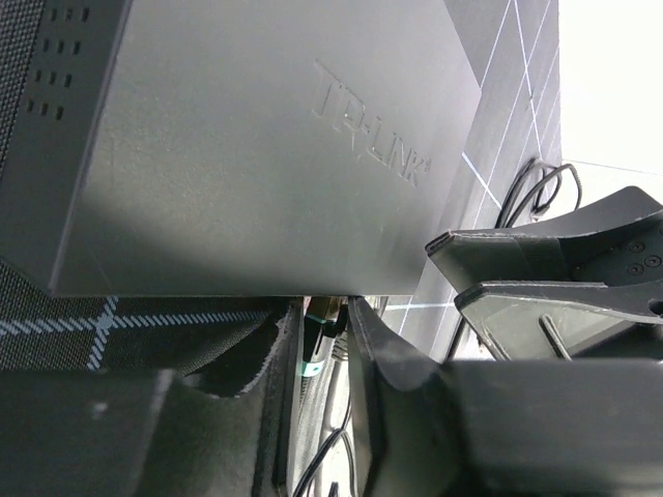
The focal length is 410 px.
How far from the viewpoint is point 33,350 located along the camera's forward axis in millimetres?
80

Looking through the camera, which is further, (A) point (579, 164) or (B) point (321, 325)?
(A) point (579, 164)

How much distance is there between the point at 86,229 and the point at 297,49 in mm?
51

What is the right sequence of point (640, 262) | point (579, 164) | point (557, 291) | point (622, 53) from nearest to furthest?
point (557, 291) < point (640, 262) < point (622, 53) < point (579, 164)

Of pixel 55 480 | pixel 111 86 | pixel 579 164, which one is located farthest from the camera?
pixel 579 164

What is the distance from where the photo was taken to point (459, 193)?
11.42 inches

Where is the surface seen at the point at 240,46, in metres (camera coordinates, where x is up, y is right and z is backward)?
(0.035, -0.016, -0.069)

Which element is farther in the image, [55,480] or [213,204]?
[213,204]

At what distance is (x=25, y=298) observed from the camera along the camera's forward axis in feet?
0.251

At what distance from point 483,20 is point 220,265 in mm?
230

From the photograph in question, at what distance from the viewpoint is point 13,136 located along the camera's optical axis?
0.200 ft

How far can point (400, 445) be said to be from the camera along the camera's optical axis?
0.161ft

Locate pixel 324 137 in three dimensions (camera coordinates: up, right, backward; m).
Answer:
(0.027, -0.002, -0.095)

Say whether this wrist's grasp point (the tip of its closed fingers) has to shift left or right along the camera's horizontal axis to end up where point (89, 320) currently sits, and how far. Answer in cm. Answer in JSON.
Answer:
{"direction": "left", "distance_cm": 5.0}

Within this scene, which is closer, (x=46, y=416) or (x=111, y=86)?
(x=46, y=416)

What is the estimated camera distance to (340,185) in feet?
0.352

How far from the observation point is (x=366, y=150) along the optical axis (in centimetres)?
11.2

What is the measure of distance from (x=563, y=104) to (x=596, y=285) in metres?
0.542

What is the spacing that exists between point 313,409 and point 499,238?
11.6 cm

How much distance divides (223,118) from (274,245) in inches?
1.25

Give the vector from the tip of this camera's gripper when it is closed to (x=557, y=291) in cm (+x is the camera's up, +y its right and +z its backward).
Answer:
(0.3, 8.7, -0.1)

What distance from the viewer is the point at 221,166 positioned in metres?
0.072

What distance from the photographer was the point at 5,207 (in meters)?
0.060

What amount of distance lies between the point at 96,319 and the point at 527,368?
0.089 metres

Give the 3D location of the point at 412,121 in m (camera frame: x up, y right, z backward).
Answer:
(0.042, 0.026, -0.132)

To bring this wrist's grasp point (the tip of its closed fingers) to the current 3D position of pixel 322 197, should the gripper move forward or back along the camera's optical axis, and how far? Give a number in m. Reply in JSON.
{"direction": "back", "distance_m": 0.047}

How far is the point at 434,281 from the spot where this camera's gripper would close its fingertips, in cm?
17.4
